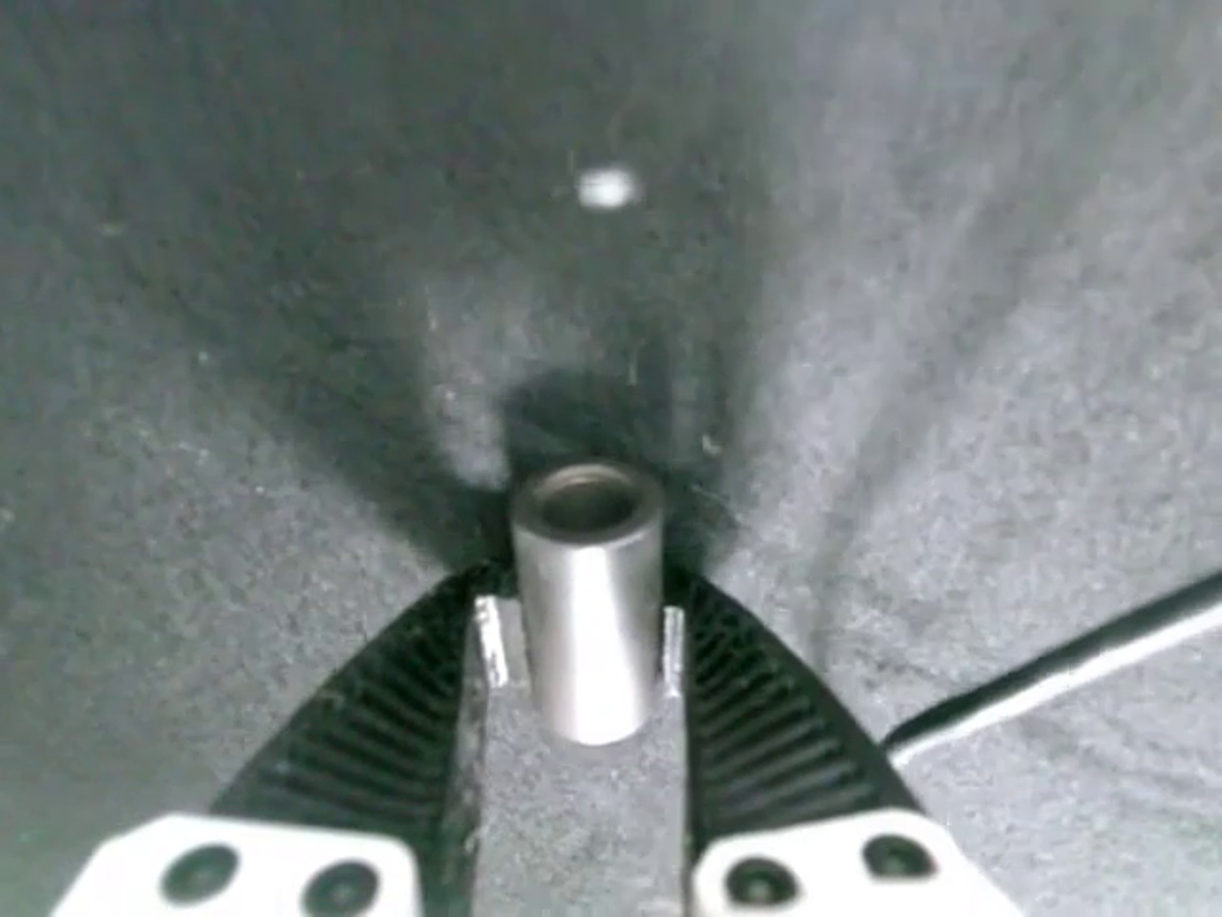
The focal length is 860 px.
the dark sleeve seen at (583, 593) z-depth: 11.1 cm
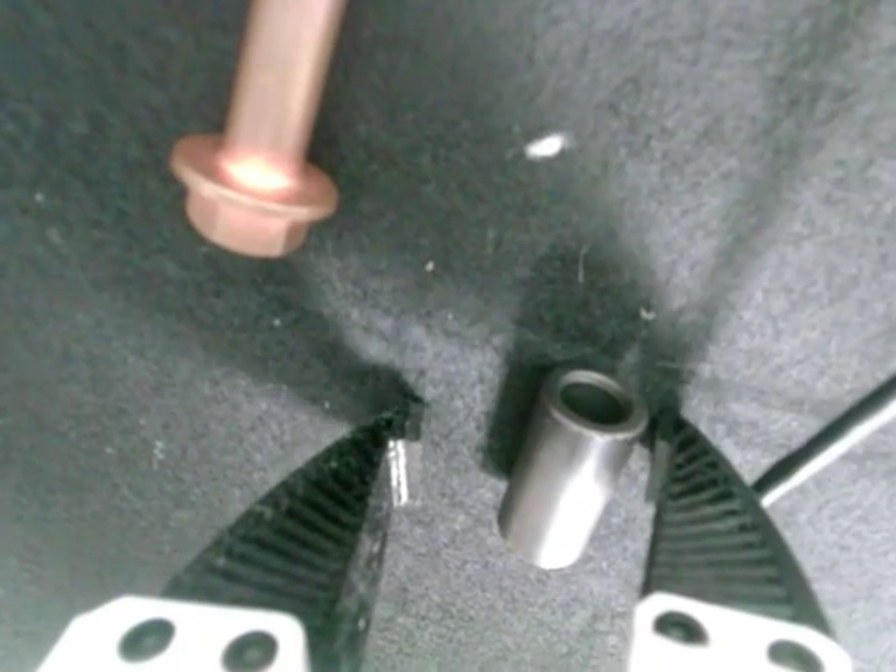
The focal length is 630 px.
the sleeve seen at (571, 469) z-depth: 12.2 cm
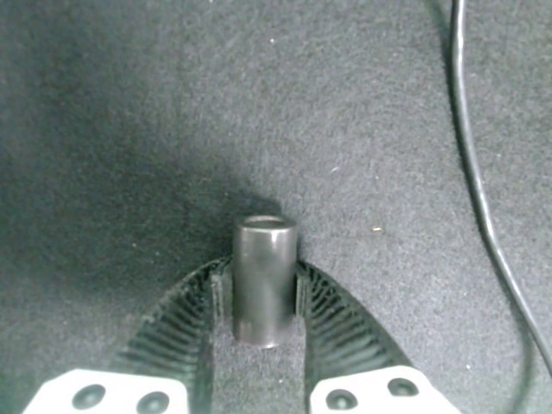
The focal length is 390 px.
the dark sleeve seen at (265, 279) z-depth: 11.3 cm
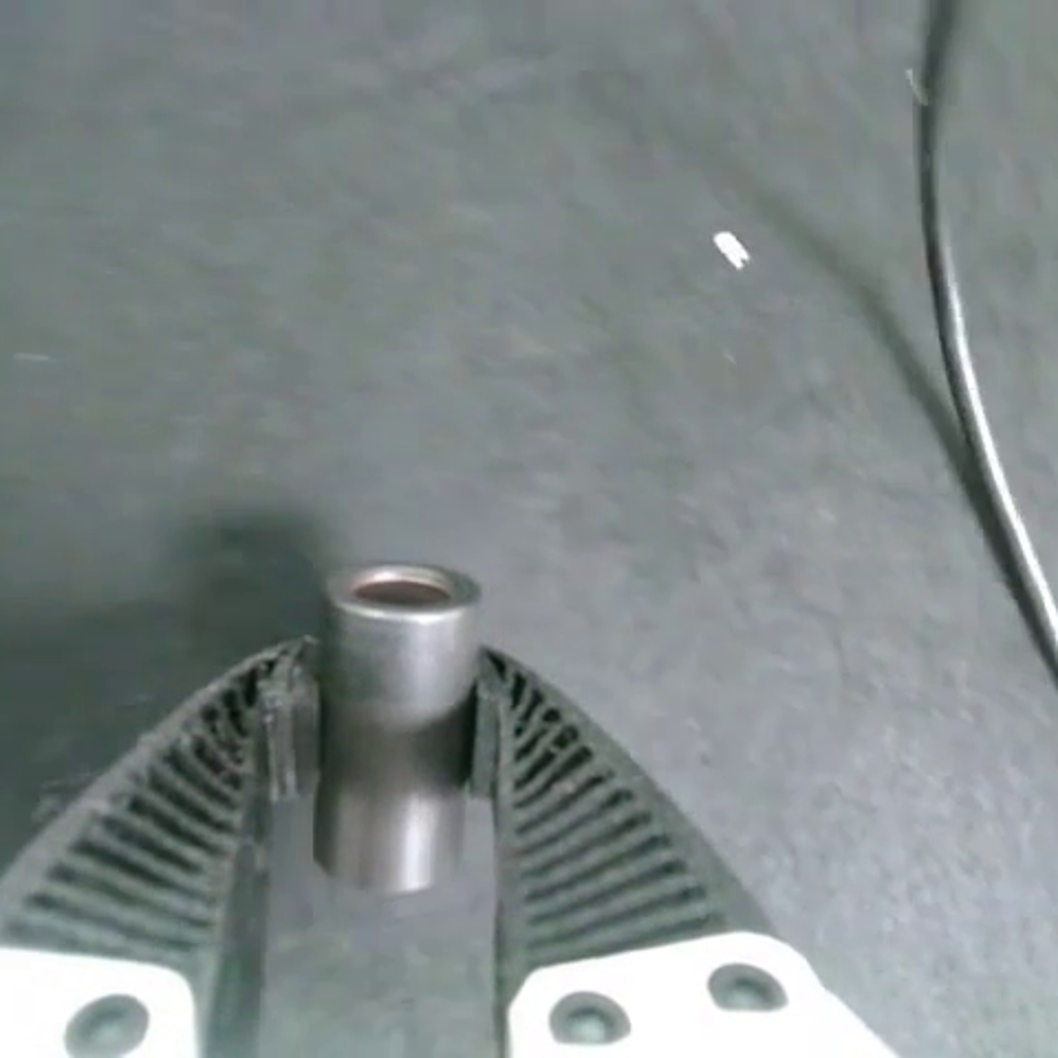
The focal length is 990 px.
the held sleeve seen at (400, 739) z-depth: 11.6 cm
